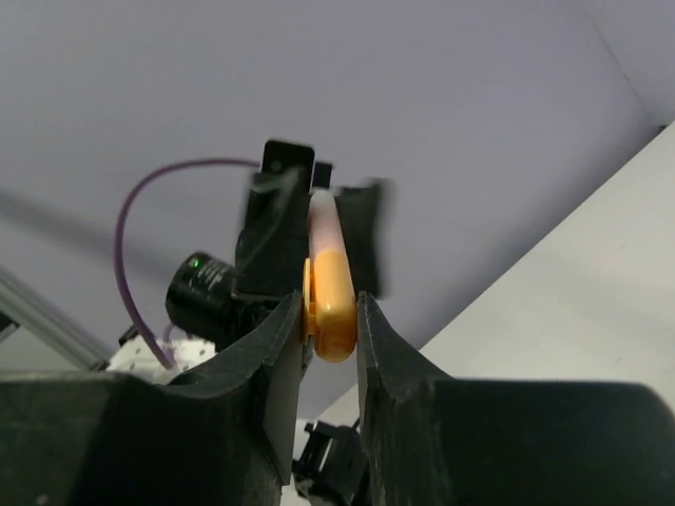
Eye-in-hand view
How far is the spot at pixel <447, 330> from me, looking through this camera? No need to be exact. 28 in
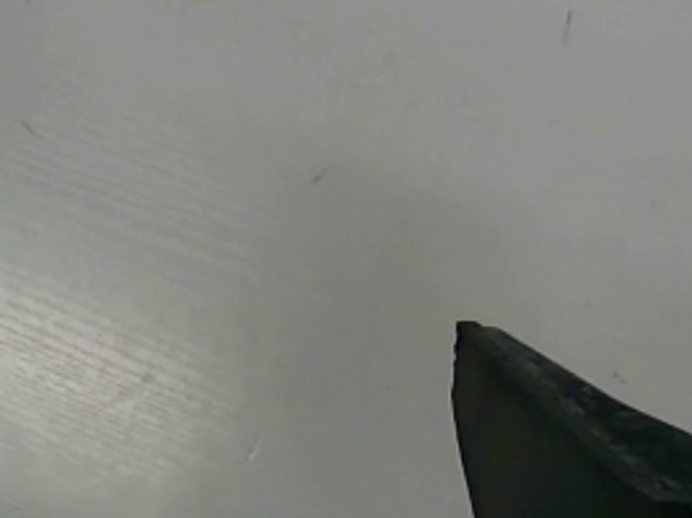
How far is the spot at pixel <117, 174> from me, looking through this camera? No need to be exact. 15 in
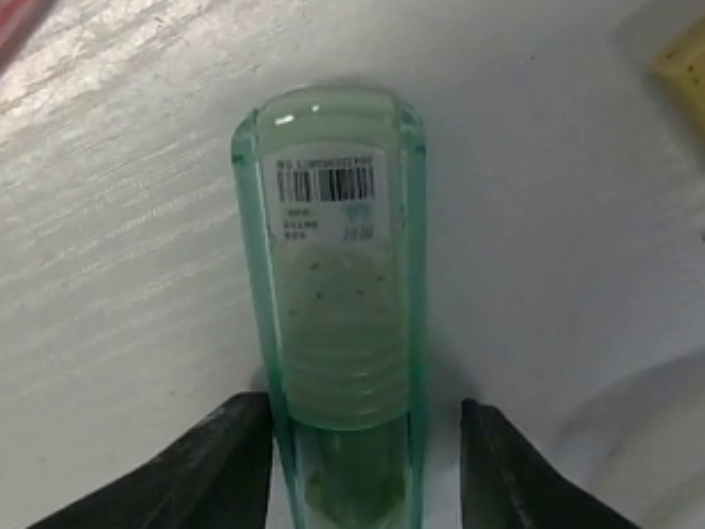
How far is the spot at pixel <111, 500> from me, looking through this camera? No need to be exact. 4 in
